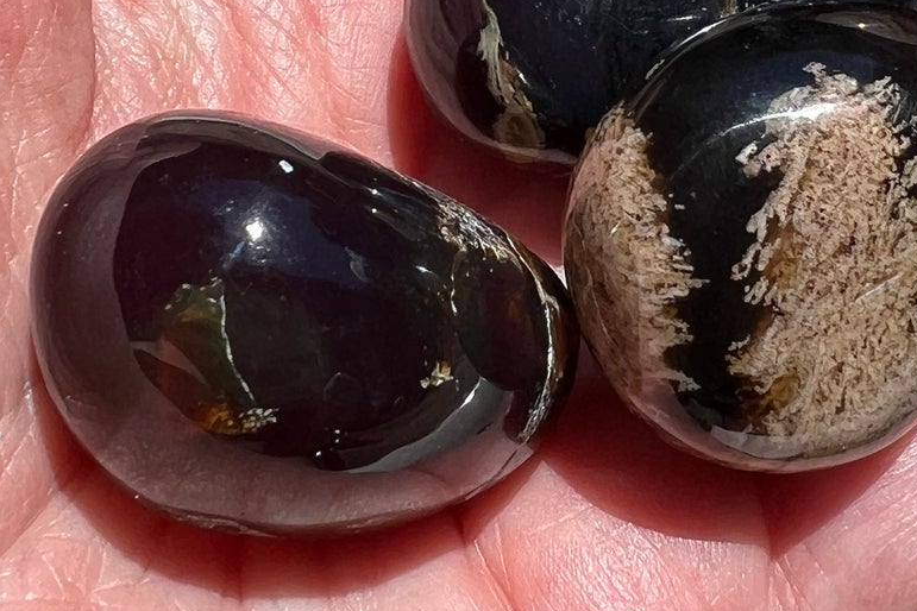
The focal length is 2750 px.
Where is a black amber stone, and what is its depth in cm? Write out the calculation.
Position in the image: (289, 329)
Edges: (32, 260), (554, 403)
Apparent span = √((554 − 32)² + (403 − 260)²) = 541 px
Physical span ≈ 3.9 cm
Distance = focal length × physical span / apparent span = 2750 × 3.9 / 541 = 19.8 cm
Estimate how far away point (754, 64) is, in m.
0.202
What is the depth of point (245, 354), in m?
0.195
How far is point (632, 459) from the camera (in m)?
0.221
